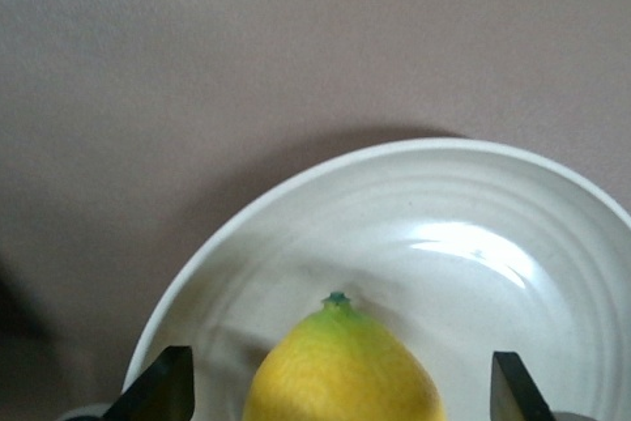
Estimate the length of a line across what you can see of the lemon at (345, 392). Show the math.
Physical span ≈ 5.4 cm
Edge pixels: (248, 392), (438, 392)
Span in the image = 438 − 248 = 190 px
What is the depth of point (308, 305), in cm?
17.2
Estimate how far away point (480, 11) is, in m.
0.18
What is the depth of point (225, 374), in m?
0.17
